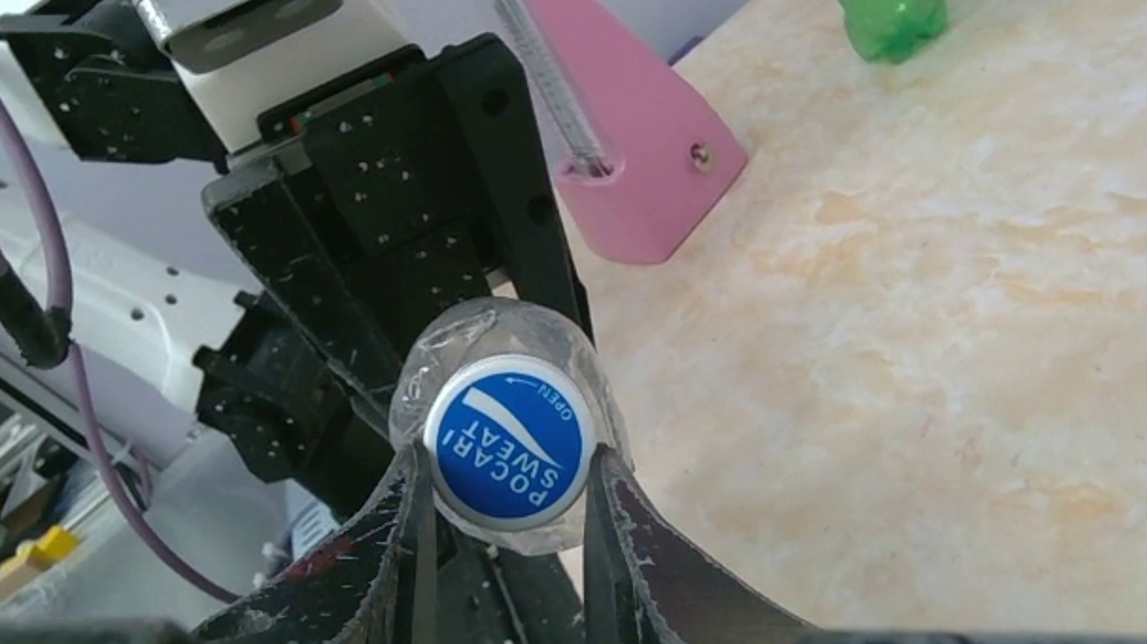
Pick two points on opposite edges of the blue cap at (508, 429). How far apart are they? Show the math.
True size ≈ 2.9 cm
Opposite edges: (486, 360), (539, 526)
Size in the image = √((539 − 486)² + (526 − 360)²) = 174 px
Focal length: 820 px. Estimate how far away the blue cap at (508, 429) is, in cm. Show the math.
Depth = focal length × true size / size in the image = 820 × 2.9 / 174 = 13.7 cm
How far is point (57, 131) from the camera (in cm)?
32.7
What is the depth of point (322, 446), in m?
0.482
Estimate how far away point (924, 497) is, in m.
0.322
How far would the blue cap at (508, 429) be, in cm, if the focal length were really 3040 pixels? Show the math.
Depth = focal length × true size / size in the image = 3040 × 2.9 / 174 = 50.7 cm
